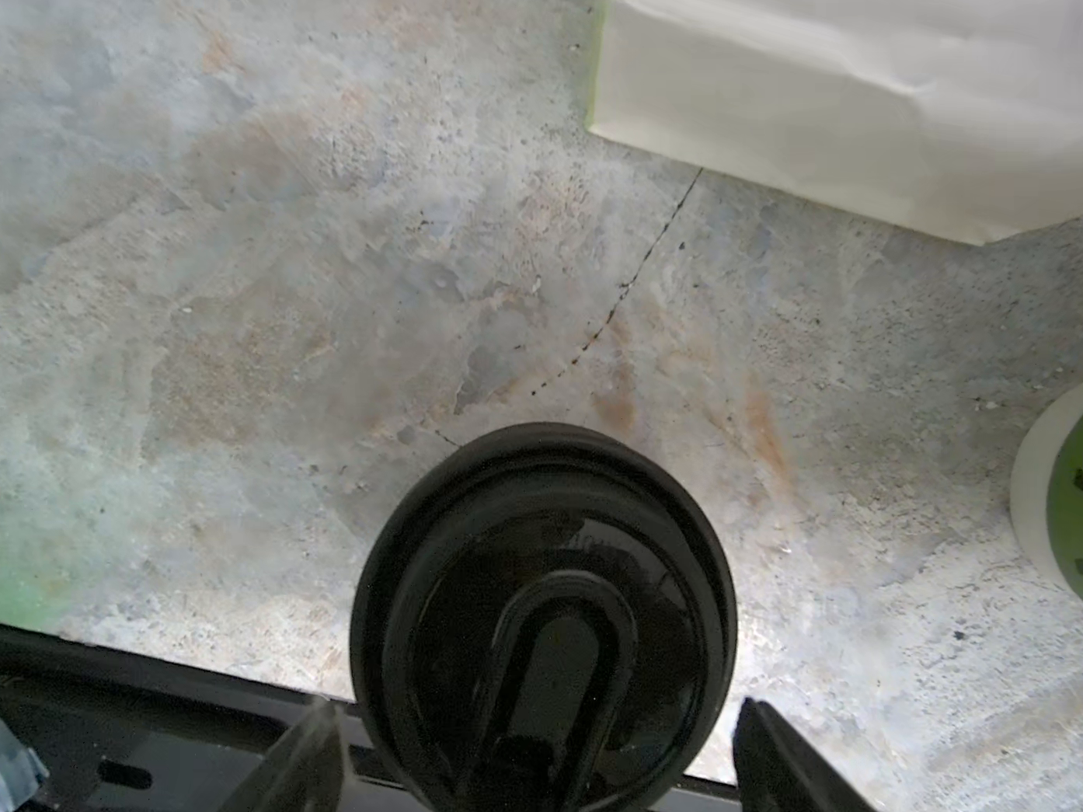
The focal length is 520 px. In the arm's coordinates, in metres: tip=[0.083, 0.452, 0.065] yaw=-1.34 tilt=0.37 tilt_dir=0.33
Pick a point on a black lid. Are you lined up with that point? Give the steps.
Black lid: at (544, 609)
Spot straight below the gripper: (535, 691)
Offset right in the image ≈ 0.002 m
Offset up in the image ≈ 0.016 m
Image right, in the arm's axes = (cos(yaw), sin(yaw)) = (cos(-1.34), sin(-1.34)) = (0.229, -0.973)
Image up, in the arm's axes = (-sin(yaw), cos(yaw)) = (0.973, 0.229)
Move = offset right × image right + offset up × image up = 0.002 × (0.229, -0.973) + 0.016 × (0.973, 0.229) = (0.016, 0.002) m
Goal = tip + move = (0.083, 0.452) + (0.016, 0.002) = (0.099, 0.454) m
Distance to move = √(0.016² + 0.002²) = 0.016 m
Lined up (within 0.02 m)? 0.016 < 0.02, so yes
